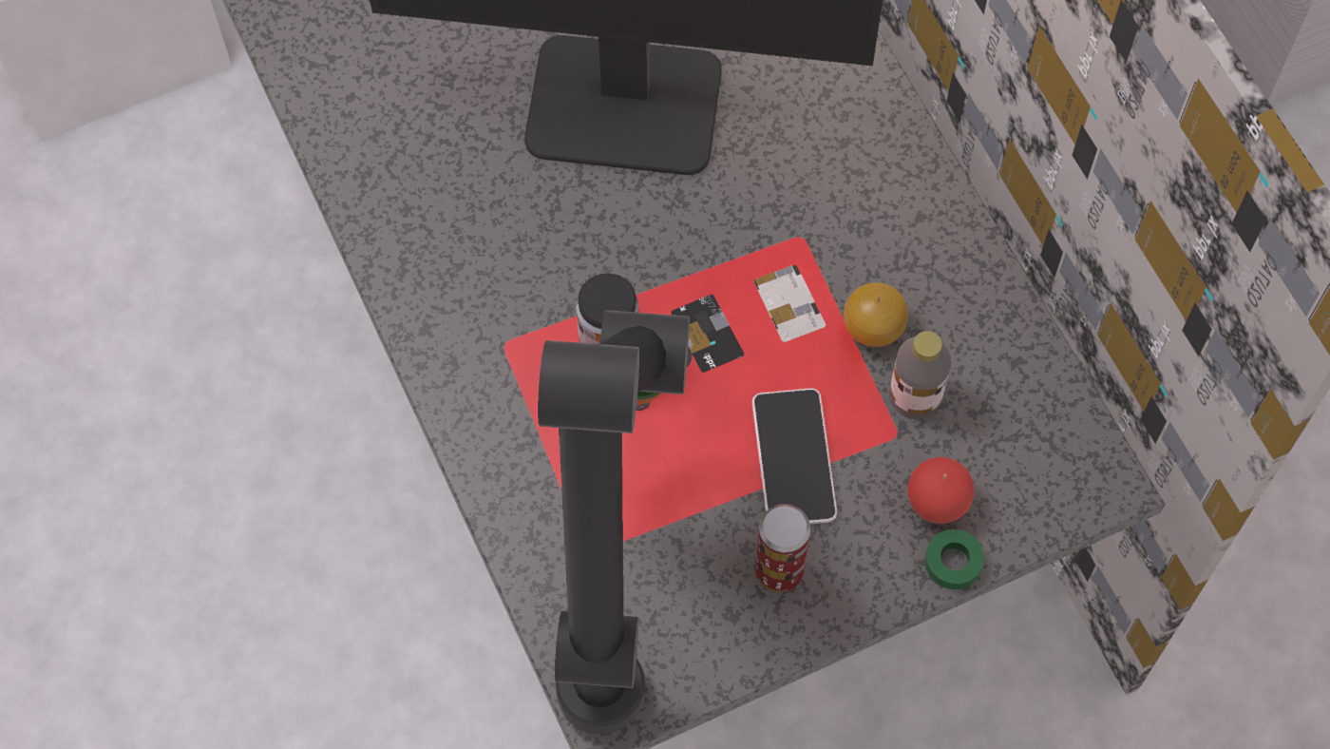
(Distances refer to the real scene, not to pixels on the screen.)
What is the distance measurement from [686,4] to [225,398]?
1318 mm

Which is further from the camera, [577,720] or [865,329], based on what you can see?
[865,329]

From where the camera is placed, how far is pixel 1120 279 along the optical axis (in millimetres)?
2722

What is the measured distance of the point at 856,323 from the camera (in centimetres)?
254.9

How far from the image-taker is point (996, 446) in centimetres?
254.3

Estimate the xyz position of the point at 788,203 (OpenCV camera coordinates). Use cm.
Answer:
(14.3, -19.9, 267.2)

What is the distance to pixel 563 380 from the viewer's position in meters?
1.864

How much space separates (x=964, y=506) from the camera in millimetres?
2463

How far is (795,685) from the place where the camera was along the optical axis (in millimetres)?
3339

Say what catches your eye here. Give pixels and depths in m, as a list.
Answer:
- phone [794, 452]: 2.531 m
- bottle [920, 375]: 2.467 m

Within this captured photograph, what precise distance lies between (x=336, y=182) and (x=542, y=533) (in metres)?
0.506

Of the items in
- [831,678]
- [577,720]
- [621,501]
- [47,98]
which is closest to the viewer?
[621,501]

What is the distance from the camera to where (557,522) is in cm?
250.7

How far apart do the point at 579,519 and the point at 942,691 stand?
4.692 feet

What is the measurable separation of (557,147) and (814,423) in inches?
18.03

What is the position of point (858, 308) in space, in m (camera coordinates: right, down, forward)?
(0.215, -0.073, 2.547)

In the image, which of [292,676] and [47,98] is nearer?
[292,676]

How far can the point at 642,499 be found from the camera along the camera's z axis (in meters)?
2.518
